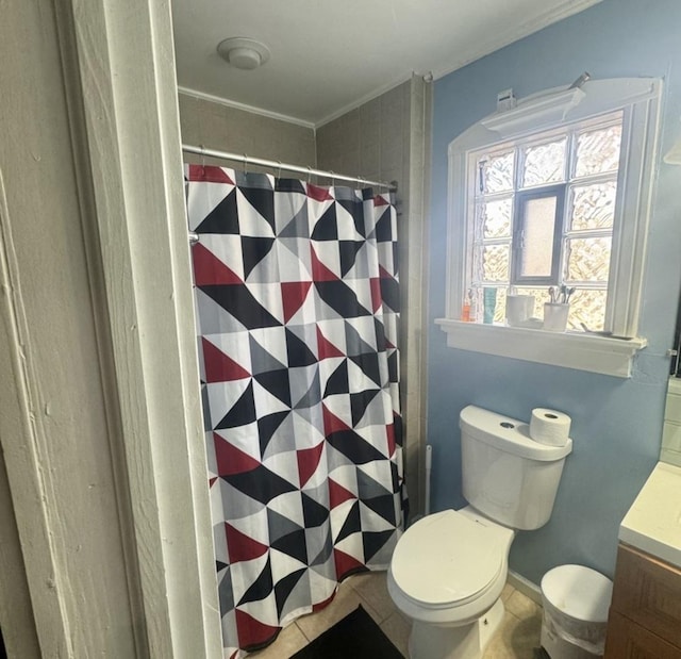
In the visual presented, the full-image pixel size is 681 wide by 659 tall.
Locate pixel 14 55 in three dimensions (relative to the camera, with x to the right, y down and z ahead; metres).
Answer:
(-0.24, -0.20, 0.27)

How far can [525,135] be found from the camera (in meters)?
1.45

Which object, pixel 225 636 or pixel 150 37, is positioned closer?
pixel 150 37

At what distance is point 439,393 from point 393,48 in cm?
155

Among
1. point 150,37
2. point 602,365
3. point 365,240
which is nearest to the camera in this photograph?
point 150,37

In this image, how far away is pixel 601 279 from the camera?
4.43ft

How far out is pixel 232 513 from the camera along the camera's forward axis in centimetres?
137

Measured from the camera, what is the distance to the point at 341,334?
5.34ft

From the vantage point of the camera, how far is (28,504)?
0.31 m

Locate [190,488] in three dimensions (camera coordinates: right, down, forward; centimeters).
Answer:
(-16, 17, 40)

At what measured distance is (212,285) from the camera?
4.13 feet

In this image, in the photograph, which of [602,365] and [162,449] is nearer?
[162,449]

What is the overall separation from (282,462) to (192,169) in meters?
1.13

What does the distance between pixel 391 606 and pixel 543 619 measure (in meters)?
0.62

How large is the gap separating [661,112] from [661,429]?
1019 millimetres

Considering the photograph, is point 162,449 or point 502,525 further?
point 502,525

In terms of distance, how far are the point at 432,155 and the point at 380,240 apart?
1.54ft

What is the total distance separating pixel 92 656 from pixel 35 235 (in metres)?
0.40

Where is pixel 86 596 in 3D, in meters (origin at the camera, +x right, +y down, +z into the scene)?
(-0.24, 0.25, 0.35)

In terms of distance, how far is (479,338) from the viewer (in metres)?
1.65

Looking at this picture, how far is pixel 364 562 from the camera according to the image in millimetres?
1777

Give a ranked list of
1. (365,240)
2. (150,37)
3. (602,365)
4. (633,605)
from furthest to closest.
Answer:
(365,240) > (602,365) > (633,605) > (150,37)

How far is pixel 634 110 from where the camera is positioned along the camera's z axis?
3.89ft
